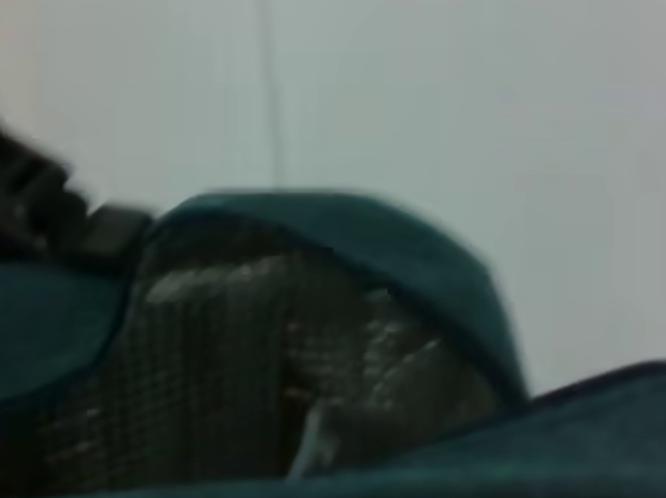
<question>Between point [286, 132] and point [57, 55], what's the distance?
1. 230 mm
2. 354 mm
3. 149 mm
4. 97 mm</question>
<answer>2. 354 mm</answer>
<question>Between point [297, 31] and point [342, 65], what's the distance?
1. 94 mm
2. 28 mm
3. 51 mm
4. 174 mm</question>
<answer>3. 51 mm</answer>
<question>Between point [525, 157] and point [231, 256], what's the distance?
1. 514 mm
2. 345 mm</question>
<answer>2. 345 mm</answer>
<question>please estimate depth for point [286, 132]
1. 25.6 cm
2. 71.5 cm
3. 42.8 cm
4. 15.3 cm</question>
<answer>2. 71.5 cm</answer>
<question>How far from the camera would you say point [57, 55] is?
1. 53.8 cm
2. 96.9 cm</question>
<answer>2. 96.9 cm</answer>
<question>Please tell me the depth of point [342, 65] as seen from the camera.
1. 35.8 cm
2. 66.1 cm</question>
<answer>2. 66.1 cm</answer>
